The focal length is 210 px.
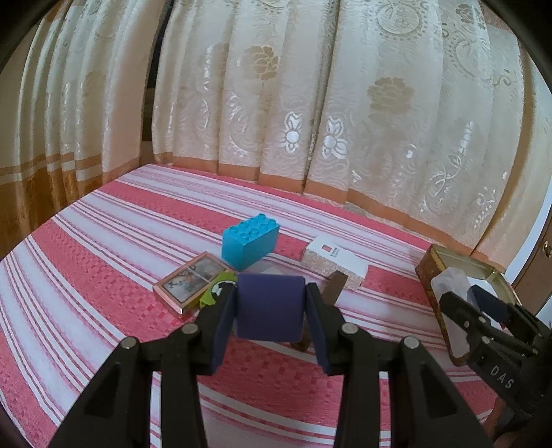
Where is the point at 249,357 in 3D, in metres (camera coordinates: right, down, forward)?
(-0.016, 0.098, 0.149)

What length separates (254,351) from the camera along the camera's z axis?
154 millimetres

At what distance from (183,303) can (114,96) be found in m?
0.410

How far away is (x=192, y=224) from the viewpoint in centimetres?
28.1

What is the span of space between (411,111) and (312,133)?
204 mm

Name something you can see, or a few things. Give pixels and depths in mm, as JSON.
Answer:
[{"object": "white box", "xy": [335, 263], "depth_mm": 228}, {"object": "blue brick", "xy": [249, 245], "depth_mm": 216}, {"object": "purple block", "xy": [269, 308], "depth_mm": 111}, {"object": "striped cloth", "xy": [103, 241], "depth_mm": 212}]

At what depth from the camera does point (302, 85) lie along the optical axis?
0.976 ft

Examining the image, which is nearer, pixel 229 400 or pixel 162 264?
pixel 229 400

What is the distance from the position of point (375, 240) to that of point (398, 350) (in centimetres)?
32.2

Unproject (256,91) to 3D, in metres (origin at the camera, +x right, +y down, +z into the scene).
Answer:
(-0.026, -0.282, 0.341)

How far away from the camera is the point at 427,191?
1.178 ft

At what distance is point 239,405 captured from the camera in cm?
11.3

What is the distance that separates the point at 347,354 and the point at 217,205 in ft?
1.029

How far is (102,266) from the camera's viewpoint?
182 millimetres

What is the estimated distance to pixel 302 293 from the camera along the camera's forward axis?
0.362ft

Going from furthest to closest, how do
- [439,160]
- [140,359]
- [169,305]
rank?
[439,160] > [169,305] > [140,359]

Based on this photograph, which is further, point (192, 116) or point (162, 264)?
point (192, 116)

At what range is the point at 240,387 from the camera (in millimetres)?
126
